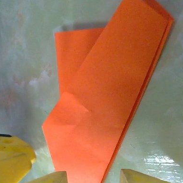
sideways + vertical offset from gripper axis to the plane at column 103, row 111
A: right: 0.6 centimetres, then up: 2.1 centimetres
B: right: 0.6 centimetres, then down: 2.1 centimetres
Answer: A
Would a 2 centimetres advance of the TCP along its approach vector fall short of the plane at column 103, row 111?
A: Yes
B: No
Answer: A
